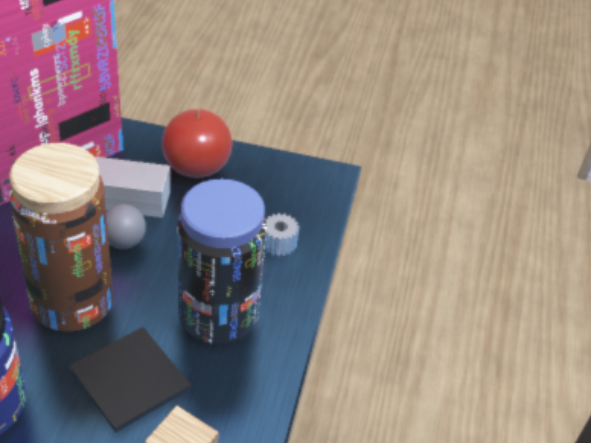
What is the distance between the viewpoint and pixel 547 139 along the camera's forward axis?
2.097 metres

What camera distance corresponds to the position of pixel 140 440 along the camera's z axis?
681 mm

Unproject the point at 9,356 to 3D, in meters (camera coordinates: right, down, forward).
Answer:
(-0.202, 0.096, 0.634)

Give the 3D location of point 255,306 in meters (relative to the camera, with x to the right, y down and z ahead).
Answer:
(-0.033, 0.068, 0.738)

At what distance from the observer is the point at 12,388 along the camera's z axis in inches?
25.71

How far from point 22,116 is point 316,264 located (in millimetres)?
292

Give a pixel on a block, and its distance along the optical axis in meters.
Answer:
(136,184), 0.824 meters

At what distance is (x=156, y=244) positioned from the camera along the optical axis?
823mm

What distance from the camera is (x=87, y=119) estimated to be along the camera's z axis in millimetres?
849

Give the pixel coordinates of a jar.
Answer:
(63, 235)

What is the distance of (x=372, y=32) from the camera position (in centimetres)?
234.4

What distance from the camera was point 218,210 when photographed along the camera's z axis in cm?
67.6

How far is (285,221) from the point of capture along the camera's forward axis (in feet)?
2.711

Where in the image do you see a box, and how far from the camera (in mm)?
(22,52), 752 mm
